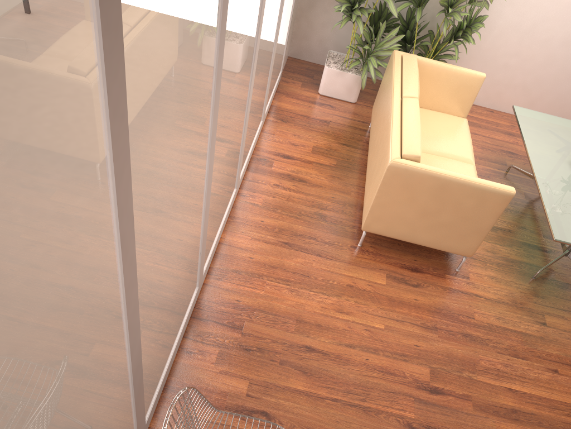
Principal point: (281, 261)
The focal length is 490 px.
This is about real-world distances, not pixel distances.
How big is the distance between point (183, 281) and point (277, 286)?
3.12ft

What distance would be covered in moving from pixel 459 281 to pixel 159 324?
2.42 m

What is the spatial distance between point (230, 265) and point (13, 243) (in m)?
2.60

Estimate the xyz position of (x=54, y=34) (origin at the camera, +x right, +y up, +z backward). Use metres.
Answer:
(-0.37, 0.37, -0.80)

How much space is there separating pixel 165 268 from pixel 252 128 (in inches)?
85.8

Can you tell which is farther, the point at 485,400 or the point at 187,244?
the point at 485,400

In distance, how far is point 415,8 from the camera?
15.9 ft

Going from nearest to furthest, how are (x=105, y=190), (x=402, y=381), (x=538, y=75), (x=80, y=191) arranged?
(x=80, y=191)
(x=105, y=190)
(x=402, y=381)
(x=538, y=75)

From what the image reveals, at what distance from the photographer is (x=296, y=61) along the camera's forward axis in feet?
18.6

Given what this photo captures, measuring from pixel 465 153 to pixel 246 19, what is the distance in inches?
96.6

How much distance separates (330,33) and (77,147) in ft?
16.8

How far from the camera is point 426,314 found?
3.44 m

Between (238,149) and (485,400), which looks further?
(238,149)

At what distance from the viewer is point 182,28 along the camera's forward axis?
4.79 ft

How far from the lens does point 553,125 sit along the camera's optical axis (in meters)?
4.50

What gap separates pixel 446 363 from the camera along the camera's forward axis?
10.5ft

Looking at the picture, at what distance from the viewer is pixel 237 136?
316cm

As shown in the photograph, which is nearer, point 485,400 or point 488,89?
point 485,400

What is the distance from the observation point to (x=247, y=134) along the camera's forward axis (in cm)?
366

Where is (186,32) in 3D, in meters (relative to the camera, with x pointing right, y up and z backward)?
(-0.29, 0.70, -1.51)

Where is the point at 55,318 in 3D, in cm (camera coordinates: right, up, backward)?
(-50, -12, -108)

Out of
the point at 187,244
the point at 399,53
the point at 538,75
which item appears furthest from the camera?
the point at 538,75

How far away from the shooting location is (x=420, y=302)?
351 cm
